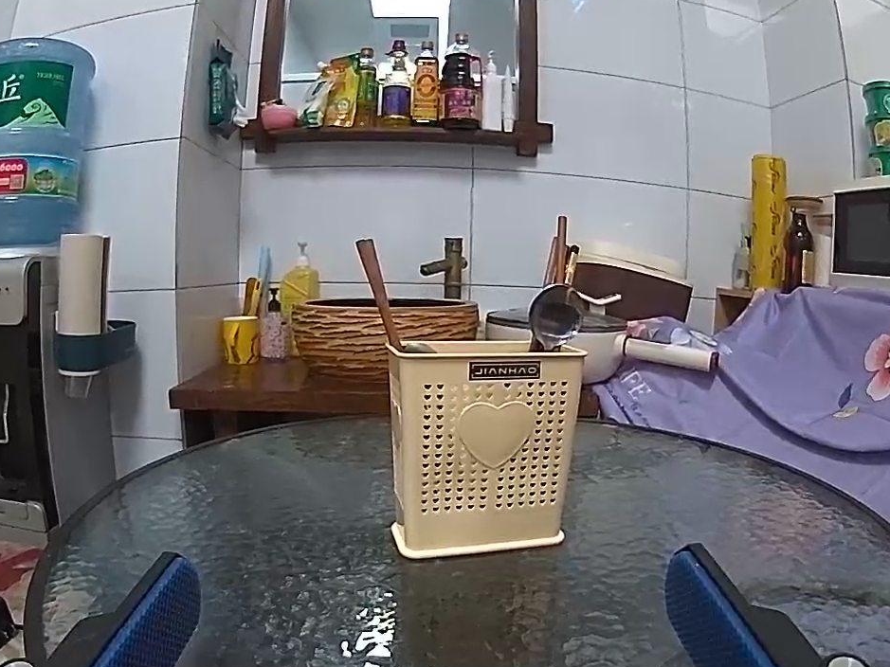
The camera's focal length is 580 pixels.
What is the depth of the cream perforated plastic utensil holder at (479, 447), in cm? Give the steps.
Real size ~ 13.6 cm
Opposite edges: (392, 450), (571, 447)
Apparent size = sqrt((571 - 392)**2 + (450 - 447)**2) = 179 px
Distance from the camera = focal length * real size / apparent size = 580 * 13.6 / 179 = 44.1 cm
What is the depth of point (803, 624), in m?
0.311
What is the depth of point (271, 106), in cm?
125.0
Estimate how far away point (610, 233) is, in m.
1.445
